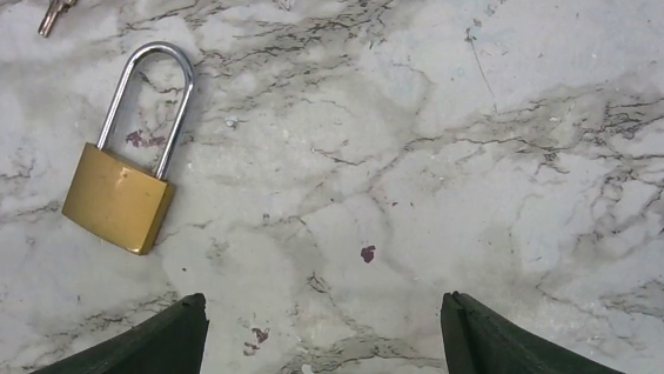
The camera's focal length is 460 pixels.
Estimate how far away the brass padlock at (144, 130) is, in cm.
25.8
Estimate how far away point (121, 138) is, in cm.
26.9
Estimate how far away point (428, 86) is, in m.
0.236
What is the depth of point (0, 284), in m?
0.296
